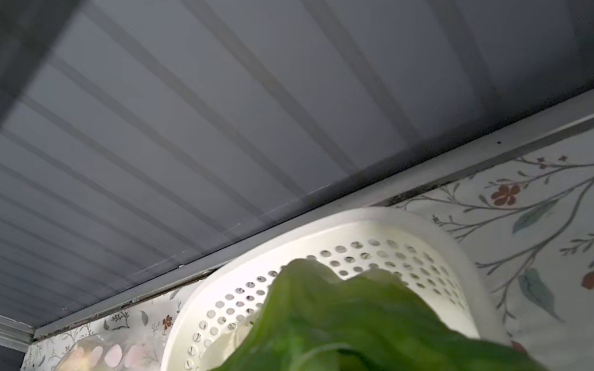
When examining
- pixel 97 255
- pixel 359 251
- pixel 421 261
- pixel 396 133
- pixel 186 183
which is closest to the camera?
pixel 421 261

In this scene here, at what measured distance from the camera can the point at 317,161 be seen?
0.370 metres

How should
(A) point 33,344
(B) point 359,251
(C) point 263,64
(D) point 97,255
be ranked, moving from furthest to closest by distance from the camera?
(A) point 33,344
(D) point 97,255
(C) point 263,64
(B) point 359,251

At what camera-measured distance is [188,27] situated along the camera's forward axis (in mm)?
268

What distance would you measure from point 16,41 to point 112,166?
0.437 ft

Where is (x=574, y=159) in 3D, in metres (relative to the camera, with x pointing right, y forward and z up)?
(0.168, 0.299, 0.012)

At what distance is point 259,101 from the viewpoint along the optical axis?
317 mm

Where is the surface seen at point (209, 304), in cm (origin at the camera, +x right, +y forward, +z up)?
(-7.2, 30.5, -9.1)

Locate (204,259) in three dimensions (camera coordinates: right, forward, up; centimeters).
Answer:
(-12.0, 48.1, -8.9)

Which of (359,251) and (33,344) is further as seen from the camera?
(33,344)

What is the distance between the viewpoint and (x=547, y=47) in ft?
0.992

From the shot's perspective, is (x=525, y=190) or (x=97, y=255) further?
(x=97, y=255)

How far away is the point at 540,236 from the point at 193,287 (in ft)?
1.109

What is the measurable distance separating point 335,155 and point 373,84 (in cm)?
7.1

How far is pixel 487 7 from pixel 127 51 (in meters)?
0.233

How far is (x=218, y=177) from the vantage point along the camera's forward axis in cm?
38.1

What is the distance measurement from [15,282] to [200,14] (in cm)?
57.8

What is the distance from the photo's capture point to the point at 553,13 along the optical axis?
0.287 m

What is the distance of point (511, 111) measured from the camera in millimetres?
340

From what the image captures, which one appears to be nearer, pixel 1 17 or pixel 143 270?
pixel 1 17

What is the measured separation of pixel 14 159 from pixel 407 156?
14.91 inches

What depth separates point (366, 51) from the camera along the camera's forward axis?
29.4 cm

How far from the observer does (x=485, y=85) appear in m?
0.321
